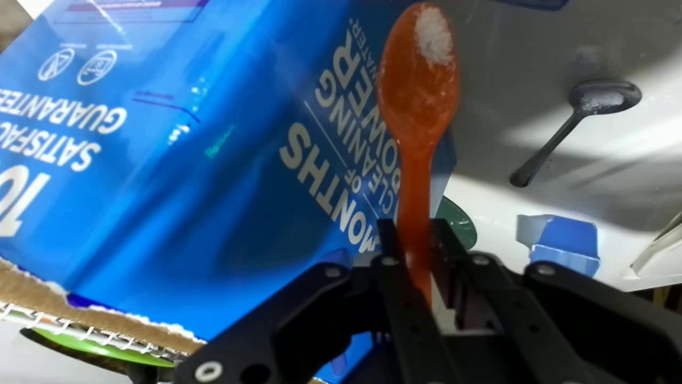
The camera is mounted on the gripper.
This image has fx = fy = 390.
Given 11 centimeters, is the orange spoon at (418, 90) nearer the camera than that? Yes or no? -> no
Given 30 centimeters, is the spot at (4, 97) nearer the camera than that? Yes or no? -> yes
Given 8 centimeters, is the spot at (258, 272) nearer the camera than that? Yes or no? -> no
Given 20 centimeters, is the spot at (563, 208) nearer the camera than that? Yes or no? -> no
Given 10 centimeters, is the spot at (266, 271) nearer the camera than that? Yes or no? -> no
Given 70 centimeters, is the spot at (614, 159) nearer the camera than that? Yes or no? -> yes
